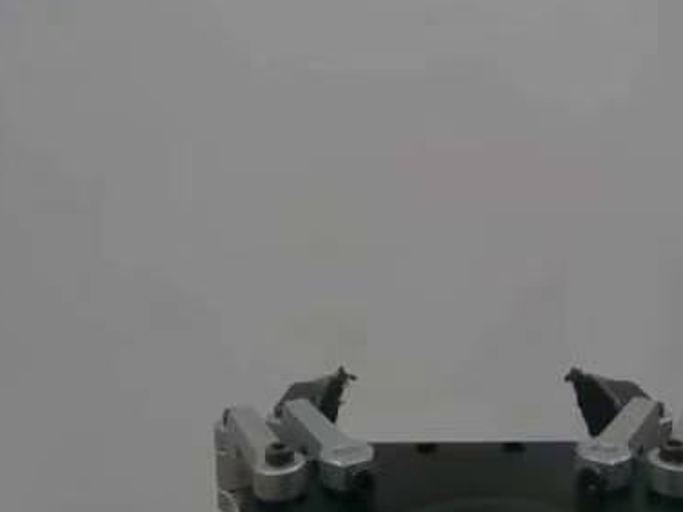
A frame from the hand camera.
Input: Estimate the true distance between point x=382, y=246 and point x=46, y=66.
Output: 43.5 cm.
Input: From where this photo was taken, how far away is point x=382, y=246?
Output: 67.3 cm.
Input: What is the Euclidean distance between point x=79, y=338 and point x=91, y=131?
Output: 23.8 cm.
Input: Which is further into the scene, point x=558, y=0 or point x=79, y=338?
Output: Point x=79, y=338.
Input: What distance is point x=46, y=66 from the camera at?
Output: 72.8 cm.
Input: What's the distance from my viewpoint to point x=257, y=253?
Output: 69.8 cm.
